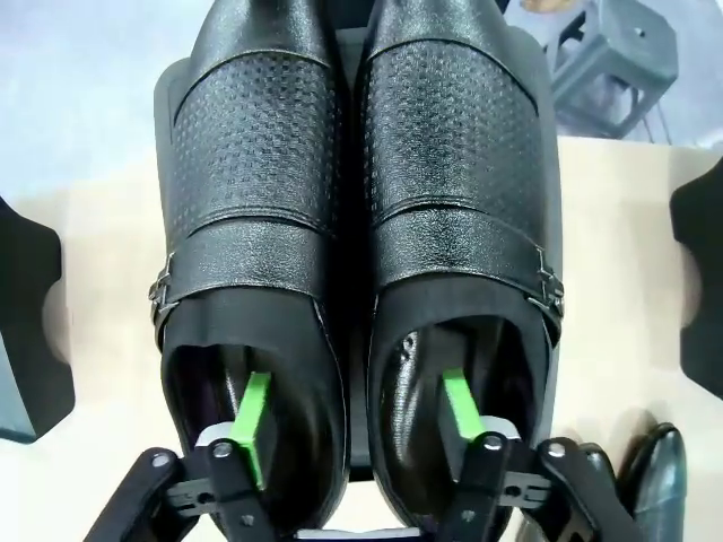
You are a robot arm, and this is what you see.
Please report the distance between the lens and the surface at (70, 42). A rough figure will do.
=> 1.14m
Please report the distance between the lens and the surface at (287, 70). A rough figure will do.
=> 0.14m
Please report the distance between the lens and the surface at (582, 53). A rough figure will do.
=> 0.86m
